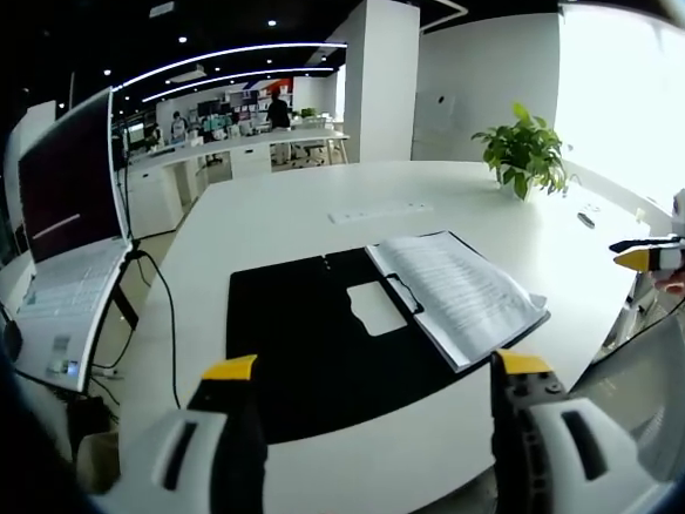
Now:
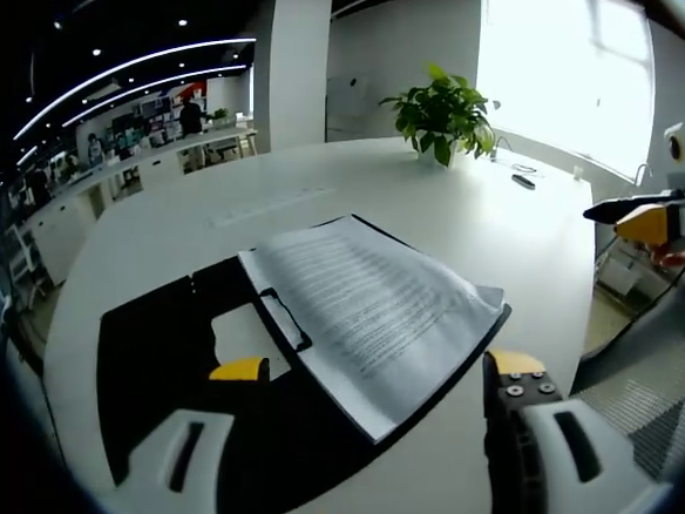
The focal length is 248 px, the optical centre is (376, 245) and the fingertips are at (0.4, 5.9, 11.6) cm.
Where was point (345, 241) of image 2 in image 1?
[445, 250]
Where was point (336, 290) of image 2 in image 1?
[441, 281]
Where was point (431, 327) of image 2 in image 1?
[497, 312]
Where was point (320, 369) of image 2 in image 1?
[429, 324]
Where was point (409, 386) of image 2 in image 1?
[481, 343]
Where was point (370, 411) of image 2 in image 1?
[456, 353]
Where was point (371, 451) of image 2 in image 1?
[453, 376]
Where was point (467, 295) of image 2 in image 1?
[523, 298]
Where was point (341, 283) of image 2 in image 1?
[444, 277]
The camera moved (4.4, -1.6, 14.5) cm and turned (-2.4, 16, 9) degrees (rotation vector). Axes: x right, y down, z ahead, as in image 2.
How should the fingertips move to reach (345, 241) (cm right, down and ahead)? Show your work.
Match in image 1: (445, 250)
Lens distortion: too large to triangulate
Depth ≈ 36.4 cm
Right of the camera = (x − centre x) × depth ÷ focal length = (345 − 376) × 36.4 ÷ 248 = -4.5 cm
Down from the camera = (y − centre y) × depth ÷ focal length = (241 − 245) × 36.4 ÷ 248 = -0.6 cm
From the fingertips = (right, down, depth) − fingertips = (-4.5, -0.6, 36.4) − (0.4, 5.9, 11.6) = (-4.9, -6.5, 24.8) cm
Would closing now pinch that exact spot? no
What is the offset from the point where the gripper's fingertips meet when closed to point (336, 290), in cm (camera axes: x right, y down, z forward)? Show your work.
Match in image 1: (441, 281)
Lens distortion: too large to triangulate
Depth ≈ 27.3 cm
Right of the camera ≈ -4.5 cm
Down from the camera ≈ 5.1 cm
From the fingertips = (right, down, depth) − fingertips = (-4.5, 5.1, 27.3) − (0.4, 5.9, 11.6) = (-4.9, -0.8, 15.7) cm
Would closing now pinch that exact spot? no
